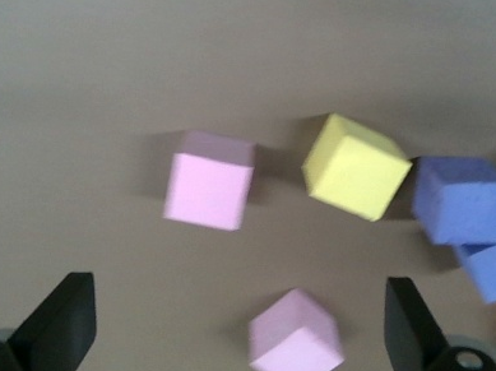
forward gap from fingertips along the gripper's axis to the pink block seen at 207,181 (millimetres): 241
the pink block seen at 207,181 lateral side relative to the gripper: left
